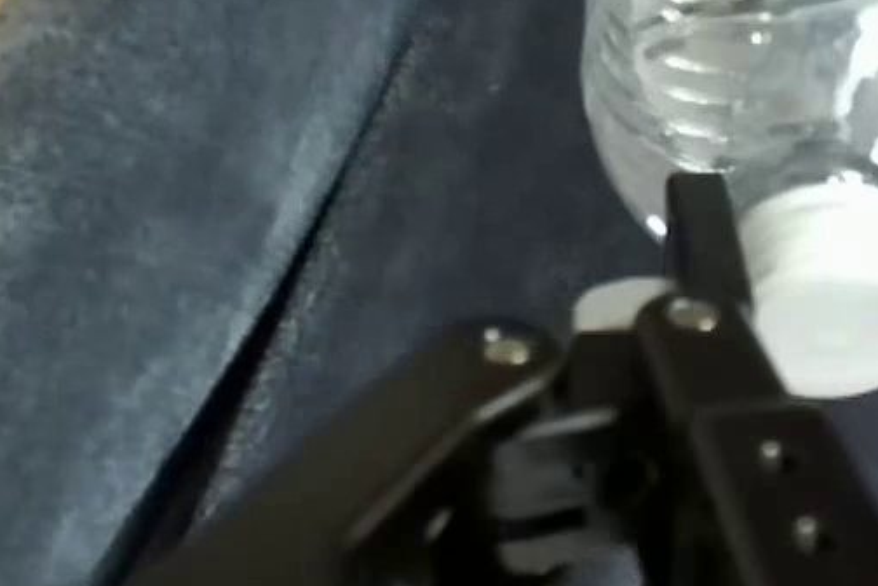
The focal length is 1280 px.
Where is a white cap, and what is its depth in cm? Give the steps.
Location: (833, 239)
Edges: (820, 183), (862, 392)
Span in the image = √((862 − 820)² + (392 − 183)²) = 213 px
Physical span ≈ 2.7 cm
Distance = focal length × physical span / span in the image = 1280 × 2.7 / 213 = 16.2 cm
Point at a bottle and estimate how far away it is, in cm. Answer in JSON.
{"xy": [795, 30], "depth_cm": 17.6}
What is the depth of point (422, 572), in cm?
10.2
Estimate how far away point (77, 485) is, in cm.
17.7
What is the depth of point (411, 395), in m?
0.112
